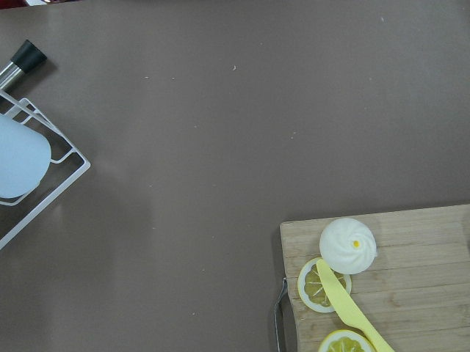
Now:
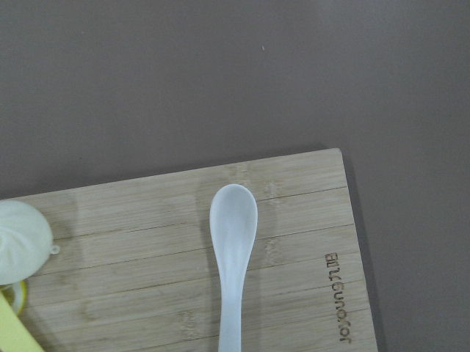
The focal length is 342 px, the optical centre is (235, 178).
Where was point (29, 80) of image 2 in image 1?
[331, 139]
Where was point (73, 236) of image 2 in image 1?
[379, 246]
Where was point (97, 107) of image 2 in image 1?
[378, 159]
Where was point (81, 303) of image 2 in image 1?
[389, 293]
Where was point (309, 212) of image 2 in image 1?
out of view
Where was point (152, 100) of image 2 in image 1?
[416, 156]
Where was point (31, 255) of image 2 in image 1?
[373, 255]
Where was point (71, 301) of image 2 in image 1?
[382, 292]
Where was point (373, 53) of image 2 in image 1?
out of view
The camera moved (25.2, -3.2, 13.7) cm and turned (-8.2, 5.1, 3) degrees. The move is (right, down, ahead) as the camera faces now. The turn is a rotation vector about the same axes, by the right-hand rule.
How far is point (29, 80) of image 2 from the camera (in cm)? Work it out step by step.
Same point in image 1: (331, 139)
Lens distortion: small
Corrected for the turn = (331, 139) rotated by (8.2, -5.1, -3) degrees = (298, 85)
Parallax in x = 298 − 29 = 269 px
Pixels from centre = 298 − 235 = 63 px
Depth = (focal length × move right − pixels from centre × move ahead) / parallax = (342 × 25.2 − 63 × 13.7) / 269 = (8618.4 − 863.1) / 269 = 7755.3 / 269 = 28.8 cm
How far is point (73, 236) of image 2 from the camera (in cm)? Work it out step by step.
Same point in image 1: (379, 246)
Lens distortion: small
Corrected for the turn = (379, 246) rotated by (8.2, -5.1, -3) degrees = (344, 188)
Parallax in x = 344 − 73 = 271 px
Pixels from centre = 344 − 235 = 109 px
Depth = (focal length × move right − pixels from centre × move ahead) / parallax = (342 × 25.2 − 109 × 13.7) / 271 = (8618.4 − 1493.3) / 271 = 7125.1 / 271 = 26.3 cm
